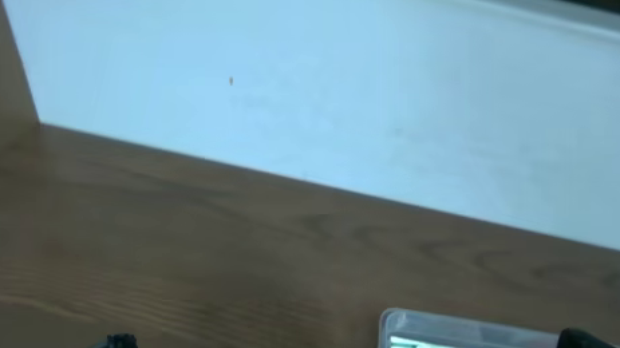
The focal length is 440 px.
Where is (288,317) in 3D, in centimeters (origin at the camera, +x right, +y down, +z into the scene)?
(-2.8, 19.3, 57.6)

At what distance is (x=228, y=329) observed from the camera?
21.70 inches

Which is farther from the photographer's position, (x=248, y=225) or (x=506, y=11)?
(x=248, y=225)

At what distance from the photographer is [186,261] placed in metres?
0.628

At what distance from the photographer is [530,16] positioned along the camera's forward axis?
0.568 m

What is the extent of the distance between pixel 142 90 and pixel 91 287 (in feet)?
1.072

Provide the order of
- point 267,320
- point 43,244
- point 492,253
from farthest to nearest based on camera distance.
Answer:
1. point 492,253
2. point 43,244
3. point 267,320

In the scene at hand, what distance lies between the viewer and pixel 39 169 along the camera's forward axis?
73.8 cm

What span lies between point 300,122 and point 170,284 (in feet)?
1.045

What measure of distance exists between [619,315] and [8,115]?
1.047 m

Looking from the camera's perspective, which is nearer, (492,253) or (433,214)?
(492,253)

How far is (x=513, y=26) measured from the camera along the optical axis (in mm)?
579

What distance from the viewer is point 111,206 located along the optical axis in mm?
692

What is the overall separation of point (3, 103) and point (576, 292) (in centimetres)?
98.1

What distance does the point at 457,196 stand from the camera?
759 mm

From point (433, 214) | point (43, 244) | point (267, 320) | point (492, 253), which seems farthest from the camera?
point (433, 214)

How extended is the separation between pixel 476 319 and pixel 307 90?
429mm

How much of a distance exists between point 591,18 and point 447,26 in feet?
0.641

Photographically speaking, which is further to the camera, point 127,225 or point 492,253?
point 492,253

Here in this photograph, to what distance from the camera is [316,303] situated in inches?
23.61

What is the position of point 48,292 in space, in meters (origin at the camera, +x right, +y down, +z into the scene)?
(-0.331, 0.151, 0.561)

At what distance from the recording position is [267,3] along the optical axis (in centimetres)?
61.9

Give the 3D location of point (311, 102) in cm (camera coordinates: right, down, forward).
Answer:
(0.3, -11.2, 69.6)
